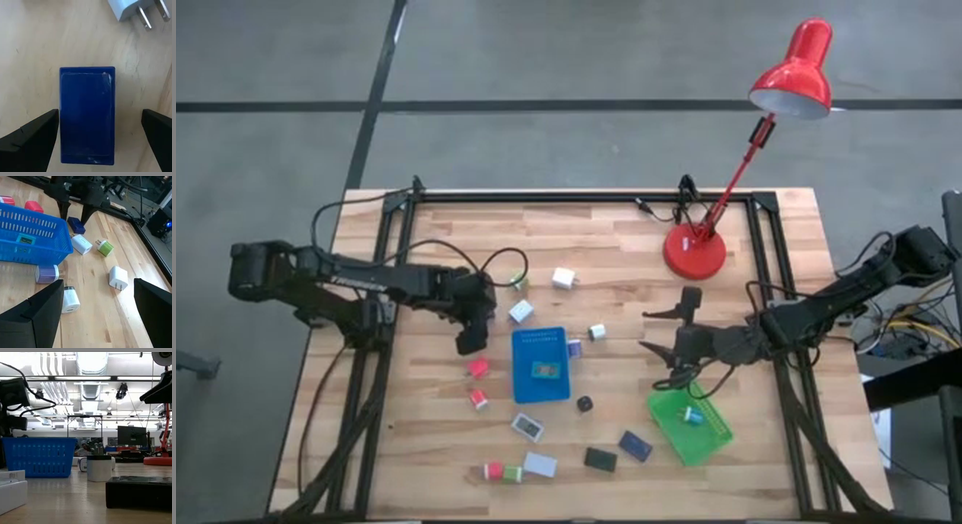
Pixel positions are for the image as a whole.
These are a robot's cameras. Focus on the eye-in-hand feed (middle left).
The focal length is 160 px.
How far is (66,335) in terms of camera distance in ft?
0.795

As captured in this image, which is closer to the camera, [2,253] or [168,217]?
[2,253]

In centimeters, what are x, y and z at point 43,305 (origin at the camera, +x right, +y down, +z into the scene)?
(-1.9, 1.9, 6.9)

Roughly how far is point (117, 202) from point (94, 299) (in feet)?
11.932

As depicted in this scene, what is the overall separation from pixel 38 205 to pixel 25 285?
0.758ft

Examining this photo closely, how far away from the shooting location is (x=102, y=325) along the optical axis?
0.924 feet

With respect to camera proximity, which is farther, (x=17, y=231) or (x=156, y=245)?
(x=156, y=245)

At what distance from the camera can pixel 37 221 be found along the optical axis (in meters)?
0.341

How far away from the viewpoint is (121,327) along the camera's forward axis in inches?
11.69

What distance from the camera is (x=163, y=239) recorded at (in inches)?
132.95

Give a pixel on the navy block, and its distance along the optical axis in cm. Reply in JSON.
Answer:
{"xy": [75, 223], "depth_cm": 45.4}

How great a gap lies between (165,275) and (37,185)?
0.535 m

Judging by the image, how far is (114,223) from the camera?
630mm

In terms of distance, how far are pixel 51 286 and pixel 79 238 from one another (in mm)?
311

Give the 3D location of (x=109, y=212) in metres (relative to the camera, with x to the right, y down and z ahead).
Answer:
(0.101, -0.217, 0.671)

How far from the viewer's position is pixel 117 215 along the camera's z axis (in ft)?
2.263

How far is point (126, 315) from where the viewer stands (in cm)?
32.1

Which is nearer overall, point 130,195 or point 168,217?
point 168,217
